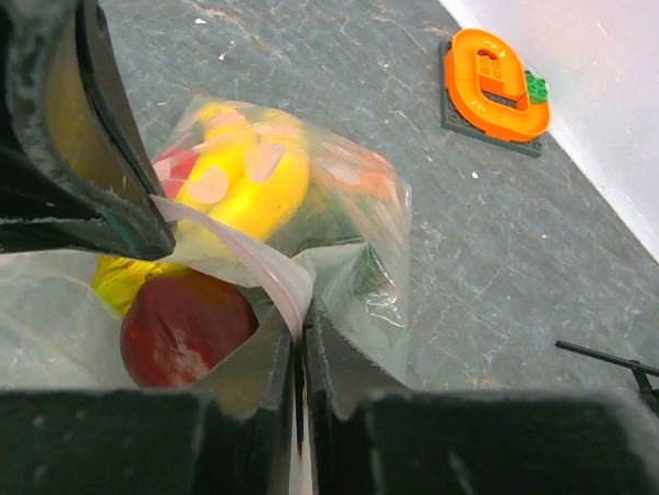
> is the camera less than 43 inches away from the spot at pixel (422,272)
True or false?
True
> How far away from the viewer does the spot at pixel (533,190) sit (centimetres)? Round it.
54 centimetres
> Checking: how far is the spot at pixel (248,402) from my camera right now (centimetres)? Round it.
7 centimetres
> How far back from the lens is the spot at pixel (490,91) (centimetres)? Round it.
55 centimetres
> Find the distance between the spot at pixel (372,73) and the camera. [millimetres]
525 millimetres
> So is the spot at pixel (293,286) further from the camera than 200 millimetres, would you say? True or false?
False
